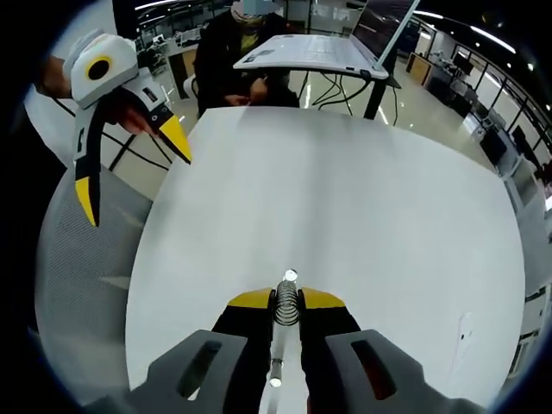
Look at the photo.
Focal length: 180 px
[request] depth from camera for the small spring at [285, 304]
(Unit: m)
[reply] 0.107
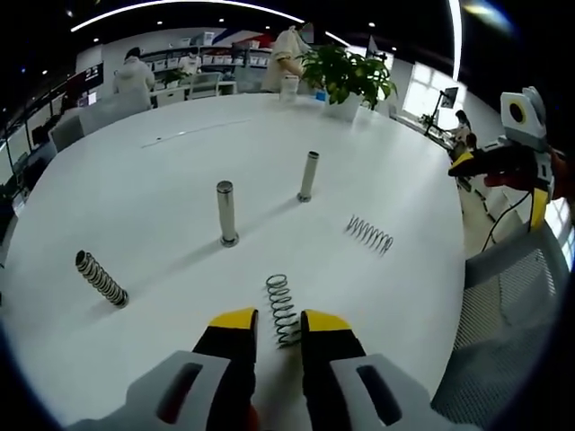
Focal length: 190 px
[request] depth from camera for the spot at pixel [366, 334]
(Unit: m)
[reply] 0.116
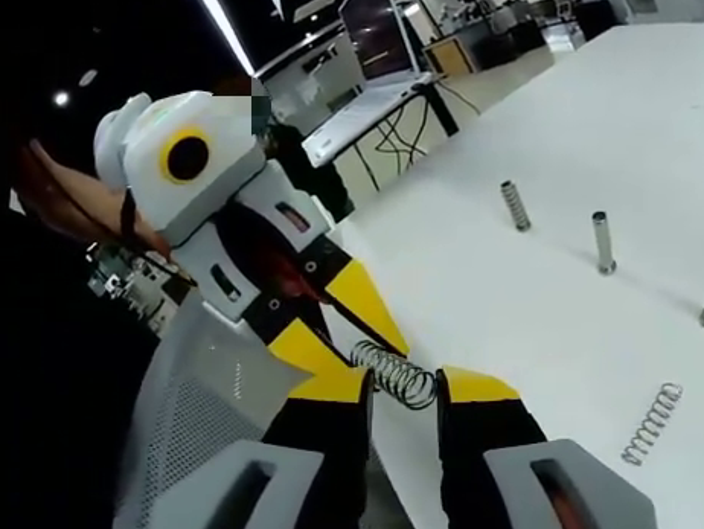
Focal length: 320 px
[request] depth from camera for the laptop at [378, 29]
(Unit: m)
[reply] 0.510
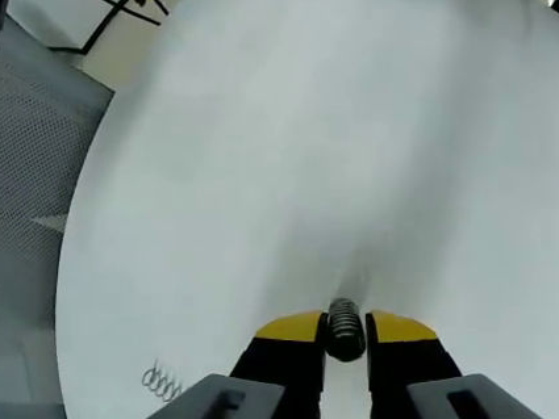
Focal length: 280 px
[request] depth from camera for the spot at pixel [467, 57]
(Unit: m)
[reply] 0.152
